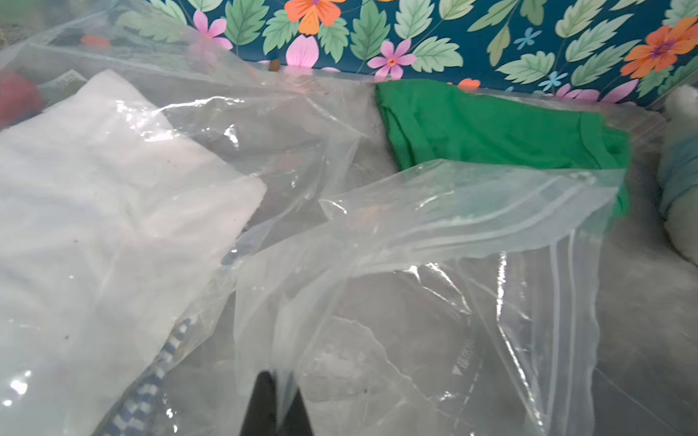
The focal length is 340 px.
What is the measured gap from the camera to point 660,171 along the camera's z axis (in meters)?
0.500

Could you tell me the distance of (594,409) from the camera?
323mm

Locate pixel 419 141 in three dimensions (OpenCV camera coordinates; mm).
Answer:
(71, -78, 378)

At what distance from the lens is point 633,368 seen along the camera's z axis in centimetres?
35.8

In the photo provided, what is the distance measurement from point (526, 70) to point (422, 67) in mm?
154

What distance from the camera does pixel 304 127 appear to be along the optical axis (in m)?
0.369

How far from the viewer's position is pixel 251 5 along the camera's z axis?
0.364 meters

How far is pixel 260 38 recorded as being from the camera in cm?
39.7

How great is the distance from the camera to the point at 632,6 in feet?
1.557

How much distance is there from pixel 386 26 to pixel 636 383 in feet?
1.344

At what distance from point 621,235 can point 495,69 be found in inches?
9.53

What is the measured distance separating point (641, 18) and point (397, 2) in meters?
0.321

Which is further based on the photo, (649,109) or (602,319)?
(649,109)

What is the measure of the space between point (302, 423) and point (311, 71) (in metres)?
0.422

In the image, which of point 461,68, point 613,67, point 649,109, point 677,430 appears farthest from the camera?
point 649,109

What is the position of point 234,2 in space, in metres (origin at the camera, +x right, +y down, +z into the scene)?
(-0.131, -0.231, 0.356)

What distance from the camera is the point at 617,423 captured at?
326 mm

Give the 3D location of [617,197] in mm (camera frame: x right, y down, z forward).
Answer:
(308, -26, 467)

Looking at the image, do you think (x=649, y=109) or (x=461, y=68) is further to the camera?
(x=649, y=109)

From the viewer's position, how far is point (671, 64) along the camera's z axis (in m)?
0.571

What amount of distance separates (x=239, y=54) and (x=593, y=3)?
437mm

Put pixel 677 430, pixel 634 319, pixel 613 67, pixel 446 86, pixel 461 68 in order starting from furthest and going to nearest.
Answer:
pixel 613 67 > pixel 461 68 > pixel 446 86 > pixel 634 319 > pixel 677 430

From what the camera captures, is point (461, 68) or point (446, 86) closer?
point (446, 86)
